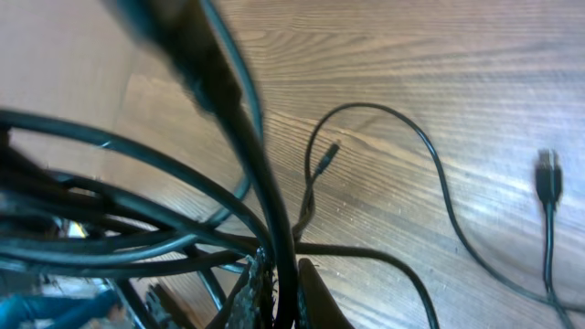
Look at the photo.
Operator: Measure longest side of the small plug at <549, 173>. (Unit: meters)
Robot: 0.045m, roughly.
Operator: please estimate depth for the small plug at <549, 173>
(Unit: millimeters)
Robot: Looks like 244mm.
